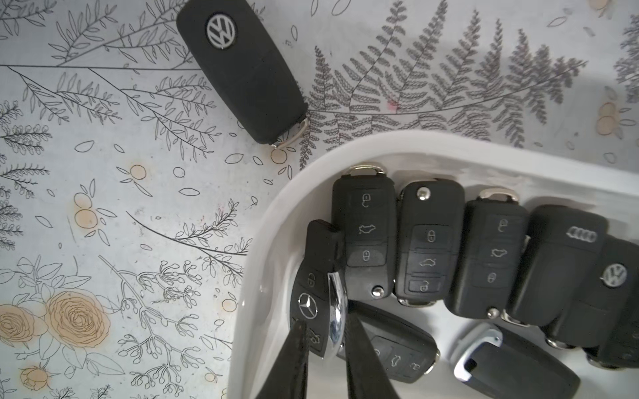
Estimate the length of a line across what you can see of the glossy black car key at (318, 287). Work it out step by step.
Actual size ~ 2.9 cm
Endpoints: (293, 285), (345, 291)
Size in pixels = sqrt((345 - 293)**2 + (291 - 285)**2) = 52 px
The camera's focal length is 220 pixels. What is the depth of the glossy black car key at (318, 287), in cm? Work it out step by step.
Depth = focal length * actual size / size in pixels = 220 * 2.9 / 52 = 12.3 cm
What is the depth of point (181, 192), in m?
0.128
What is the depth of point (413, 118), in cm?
12.2
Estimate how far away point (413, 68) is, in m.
0.117
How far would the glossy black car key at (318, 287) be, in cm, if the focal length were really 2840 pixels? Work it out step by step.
Depth = focal length * actual size / size in pixels = 2840 * 2.9 / 52 = 158.4 cm
